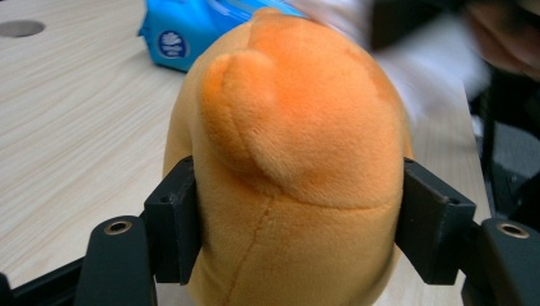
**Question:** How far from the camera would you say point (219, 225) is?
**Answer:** 7.2 centimeters

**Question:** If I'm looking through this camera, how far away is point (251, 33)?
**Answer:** 7.4 centimeters

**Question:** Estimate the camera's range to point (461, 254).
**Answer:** 6.9 centimeters

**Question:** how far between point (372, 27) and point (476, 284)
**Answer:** 8.6 centimeters

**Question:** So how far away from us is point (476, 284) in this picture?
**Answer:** 6.3 centimeters

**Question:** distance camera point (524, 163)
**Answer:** 126.3 centimeters

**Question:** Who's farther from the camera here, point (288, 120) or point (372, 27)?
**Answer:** point (372, 27)

